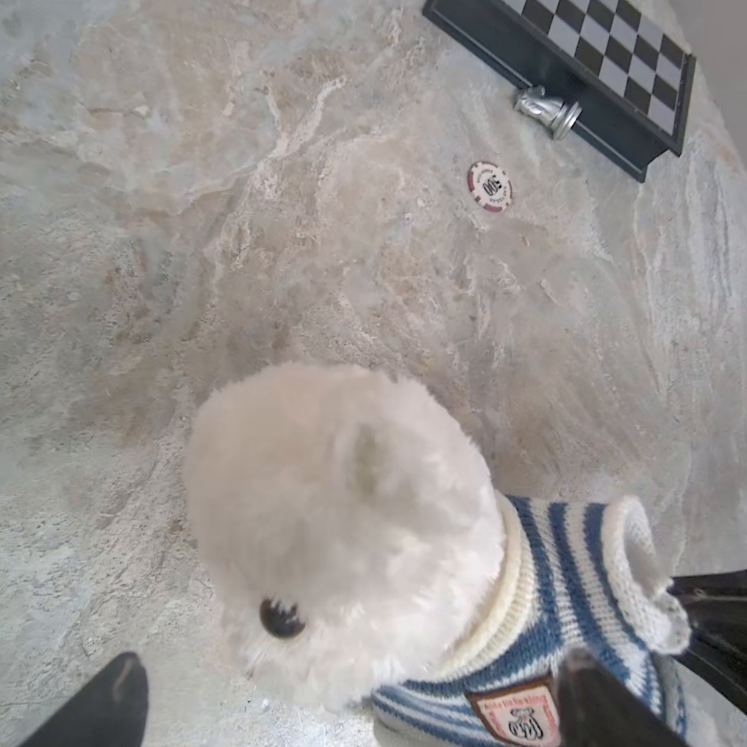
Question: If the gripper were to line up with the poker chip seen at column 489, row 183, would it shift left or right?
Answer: Right

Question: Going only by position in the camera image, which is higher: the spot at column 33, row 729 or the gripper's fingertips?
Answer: The gripper's fingertips

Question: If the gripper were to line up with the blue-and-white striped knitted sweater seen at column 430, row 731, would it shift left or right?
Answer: Right

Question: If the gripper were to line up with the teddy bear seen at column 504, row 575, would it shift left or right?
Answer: Right

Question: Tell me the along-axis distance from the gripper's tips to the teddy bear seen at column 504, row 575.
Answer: Around 5.8 cm

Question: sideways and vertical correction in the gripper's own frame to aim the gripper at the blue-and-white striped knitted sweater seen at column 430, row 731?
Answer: Right by 3.5 cm, down by 12.1 cm

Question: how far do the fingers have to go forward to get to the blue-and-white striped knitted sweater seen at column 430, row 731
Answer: Around 6.3 cm

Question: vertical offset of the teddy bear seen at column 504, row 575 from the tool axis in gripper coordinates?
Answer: Down by 3.5 cm

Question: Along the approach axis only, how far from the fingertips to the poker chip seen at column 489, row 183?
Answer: Around 35.6 cm

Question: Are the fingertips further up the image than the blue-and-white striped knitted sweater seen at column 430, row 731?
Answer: Yes

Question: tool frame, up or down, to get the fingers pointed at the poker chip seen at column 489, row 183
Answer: Up

